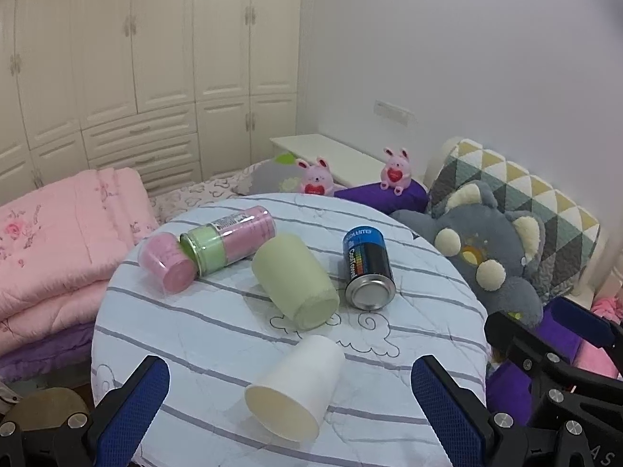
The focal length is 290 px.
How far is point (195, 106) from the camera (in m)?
1.659
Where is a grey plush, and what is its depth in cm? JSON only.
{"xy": [484, 256], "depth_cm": 73.3}
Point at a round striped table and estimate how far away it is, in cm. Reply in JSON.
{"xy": [218, 336], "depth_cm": 33.3}
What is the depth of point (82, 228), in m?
0.811
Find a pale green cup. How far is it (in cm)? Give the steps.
Pixel: (294, 281)
Edge pixels: (265, 243), (326, 320)
Size in the image = √((326 − 265)² + (320 − 243)²) = 98 px
True size ≈ 11.9 cm
Depth = focal length × true size ÷ size in the image = 290 × 11.9 ÷ 98 = 35.2 cm
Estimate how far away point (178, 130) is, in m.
1.707
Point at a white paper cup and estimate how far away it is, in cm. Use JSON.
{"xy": [294, 386], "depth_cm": 21.6}
